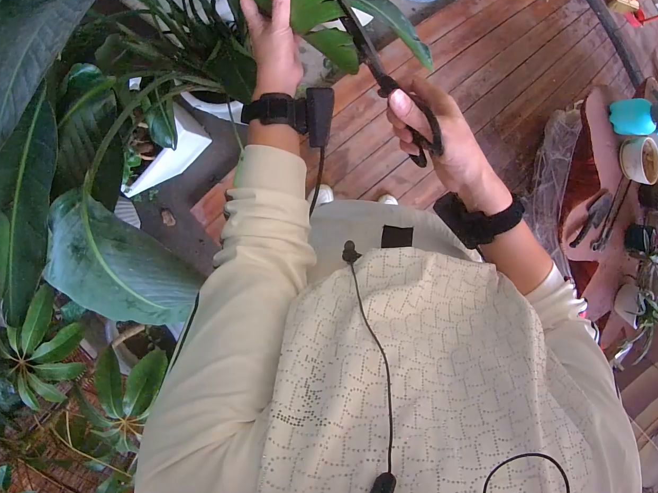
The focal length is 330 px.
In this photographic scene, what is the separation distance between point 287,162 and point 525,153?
4.638ft

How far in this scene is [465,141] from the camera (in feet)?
0.851

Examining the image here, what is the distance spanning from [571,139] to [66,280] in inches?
64.17

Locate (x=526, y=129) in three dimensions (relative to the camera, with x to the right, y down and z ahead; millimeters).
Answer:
(951, -540, 1265)

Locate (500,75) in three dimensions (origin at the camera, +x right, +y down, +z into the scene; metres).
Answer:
(0.819, -0.786, 1.209)

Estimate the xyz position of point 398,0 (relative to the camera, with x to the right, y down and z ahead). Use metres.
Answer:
(0.337, -1.106, 1.136)

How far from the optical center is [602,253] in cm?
93.3

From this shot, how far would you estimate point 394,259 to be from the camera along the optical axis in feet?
0.989

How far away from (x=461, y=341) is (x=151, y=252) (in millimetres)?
293

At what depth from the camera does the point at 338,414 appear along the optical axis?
0.585ft

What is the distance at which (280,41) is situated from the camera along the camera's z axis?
0.293 metres

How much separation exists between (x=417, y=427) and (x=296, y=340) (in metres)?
0.105

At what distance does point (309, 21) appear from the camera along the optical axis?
28.2 cm

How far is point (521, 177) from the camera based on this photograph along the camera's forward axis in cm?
130.8

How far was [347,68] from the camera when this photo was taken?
292mm

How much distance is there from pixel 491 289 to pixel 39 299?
0.797 metres

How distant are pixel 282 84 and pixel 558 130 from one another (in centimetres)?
139.6

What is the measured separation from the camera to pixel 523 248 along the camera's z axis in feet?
0.947
